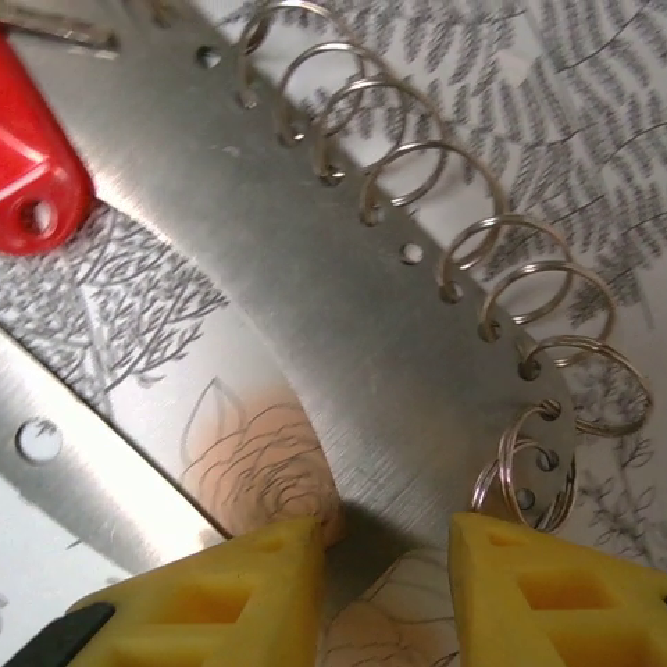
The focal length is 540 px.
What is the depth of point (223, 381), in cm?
9.9
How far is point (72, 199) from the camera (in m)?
0.094
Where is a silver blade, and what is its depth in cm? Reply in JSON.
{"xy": [100, 487], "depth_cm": 9.8}
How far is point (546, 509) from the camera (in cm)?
10.4
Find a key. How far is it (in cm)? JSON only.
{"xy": [100, 38], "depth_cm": 9.7}
